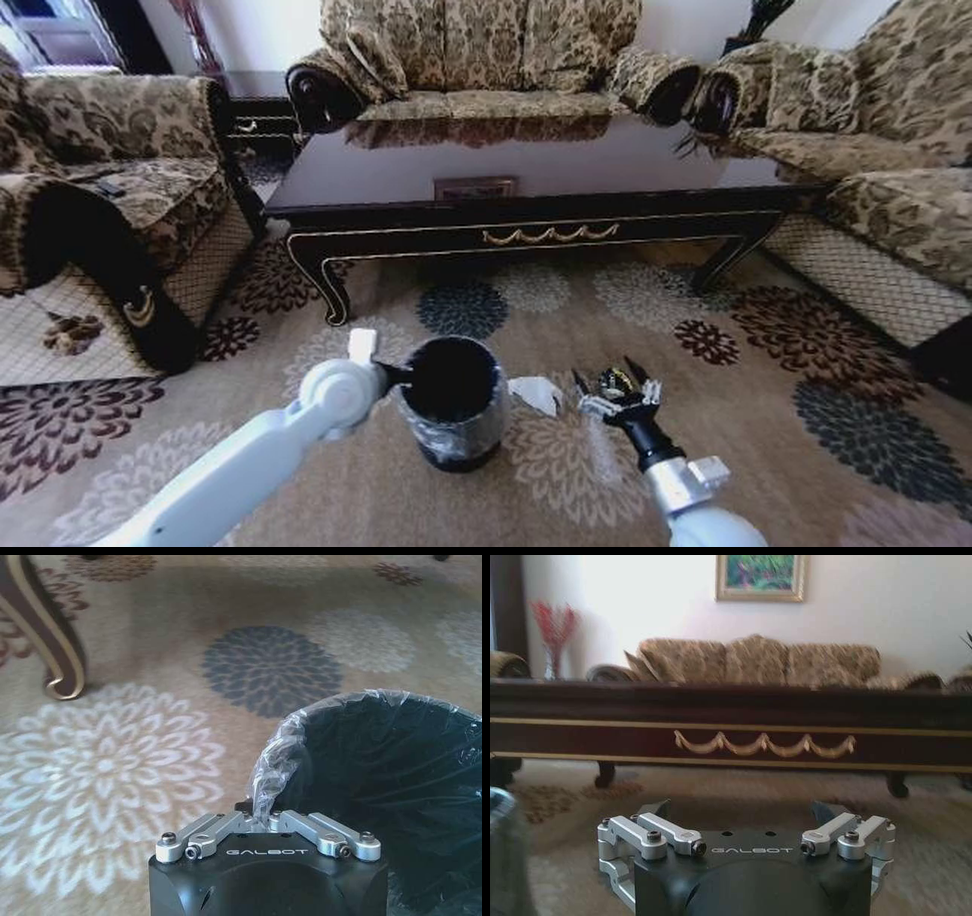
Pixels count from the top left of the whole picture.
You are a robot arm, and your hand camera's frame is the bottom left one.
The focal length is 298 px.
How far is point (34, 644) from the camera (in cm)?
54.4
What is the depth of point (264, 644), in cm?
84.5
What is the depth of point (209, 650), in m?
0.804
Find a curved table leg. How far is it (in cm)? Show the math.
Location: (53, 645)
Opposite edges: (24, 634), (62, 613)
Size in pixels = sqrt((62 - 24)^2 + (634 - 613)^2) = 43 px
Physical size ≈ 7.3 cm
Depth = focal length * physical size / size in pixels = 298 * 7.3 / 43 = 50.6 cm
